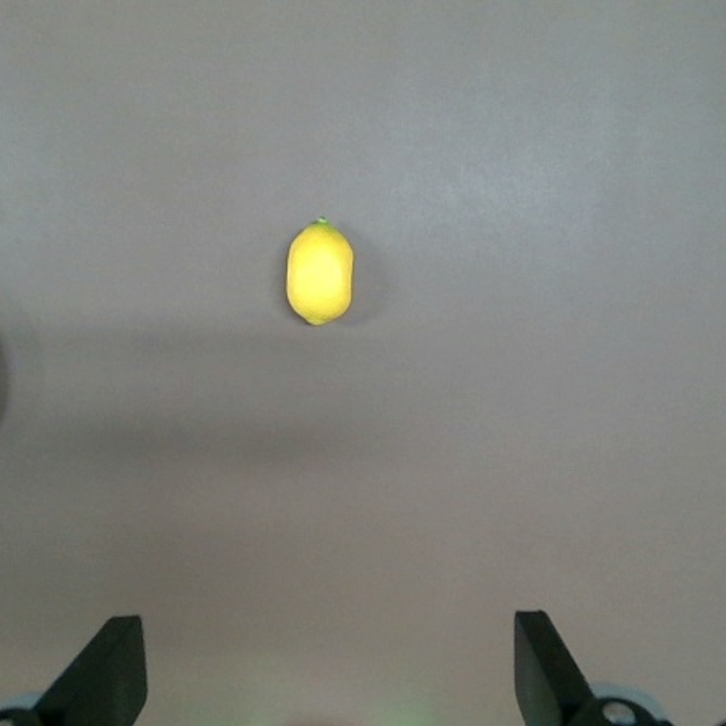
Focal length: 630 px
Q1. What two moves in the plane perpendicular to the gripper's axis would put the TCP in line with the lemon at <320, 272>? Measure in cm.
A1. left 3 cm, then up 12 cm

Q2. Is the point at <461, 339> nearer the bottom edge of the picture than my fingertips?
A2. no

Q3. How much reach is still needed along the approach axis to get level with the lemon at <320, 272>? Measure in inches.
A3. about 15 in

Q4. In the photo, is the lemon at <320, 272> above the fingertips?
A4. yes

